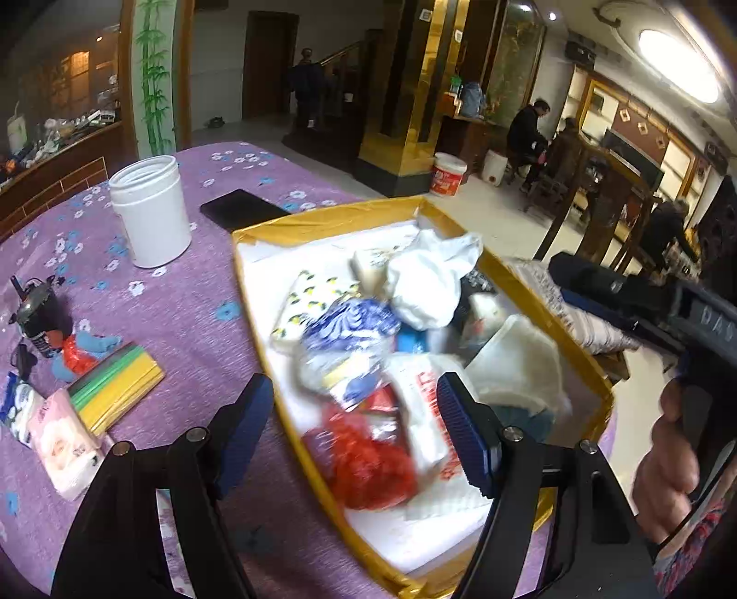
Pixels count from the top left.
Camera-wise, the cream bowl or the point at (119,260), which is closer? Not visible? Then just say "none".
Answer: none
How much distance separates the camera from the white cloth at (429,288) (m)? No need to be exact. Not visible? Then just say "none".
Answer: around 0.21 meters
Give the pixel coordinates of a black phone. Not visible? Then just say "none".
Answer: (242,210)
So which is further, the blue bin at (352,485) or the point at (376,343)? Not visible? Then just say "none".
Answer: none
